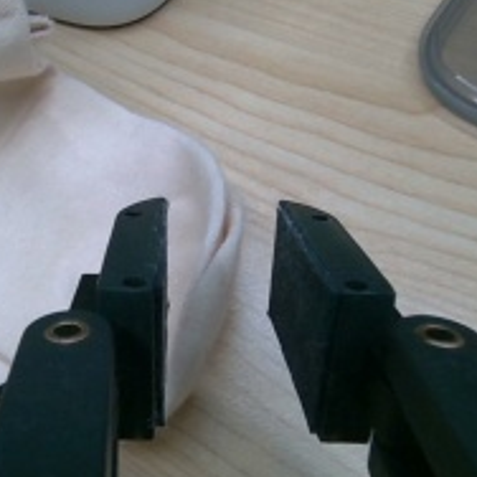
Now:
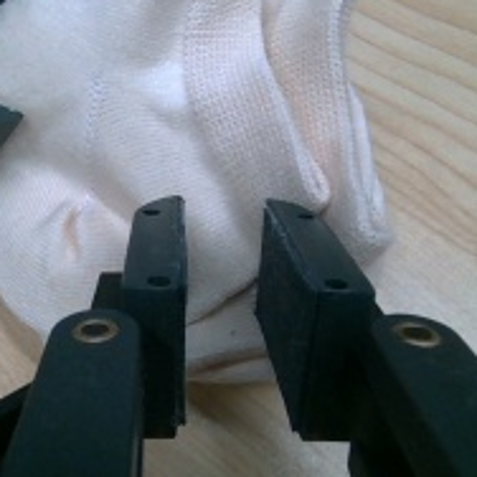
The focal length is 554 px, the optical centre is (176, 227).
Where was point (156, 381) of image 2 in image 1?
on the gripper
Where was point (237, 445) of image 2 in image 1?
[146, 452]
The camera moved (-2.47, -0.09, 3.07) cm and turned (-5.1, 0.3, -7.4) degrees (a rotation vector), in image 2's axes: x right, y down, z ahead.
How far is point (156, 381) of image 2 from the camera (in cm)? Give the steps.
Same point in image 1: it moves with the camera, so can't triangulate
Estimated depth ≈ 7.0 cm
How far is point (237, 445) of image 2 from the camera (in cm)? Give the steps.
Same point in image 1: (146, 452)
Lens distortion: small
Corrected for the turn = (146, 452) rotated by (5.1, -0.3, 7.4) degrees = (119, 391)
Shift in x = 119 − 237 = -118 px
Pixels from centre = 119 − 176 = -57 px
Depth = (focal length × move right − pixels from centre × move ahead) / shift = (554 × (-2.47) − (-57) × 3.07) / (-118) = (-1368.38 − (-174.99)) / (-118) = -1193.39 / (-118) = 10.1 cm
